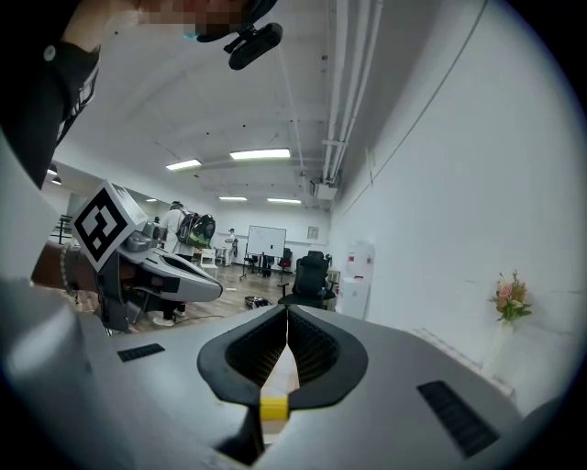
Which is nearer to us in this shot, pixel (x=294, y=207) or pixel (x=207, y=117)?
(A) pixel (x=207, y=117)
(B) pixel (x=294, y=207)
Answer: A
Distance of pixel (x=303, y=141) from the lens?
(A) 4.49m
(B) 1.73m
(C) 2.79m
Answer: C
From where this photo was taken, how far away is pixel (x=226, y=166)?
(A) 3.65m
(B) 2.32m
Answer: A
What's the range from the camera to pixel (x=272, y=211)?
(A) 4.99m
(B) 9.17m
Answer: A
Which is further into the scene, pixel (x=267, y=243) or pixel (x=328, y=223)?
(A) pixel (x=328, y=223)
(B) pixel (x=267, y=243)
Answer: A
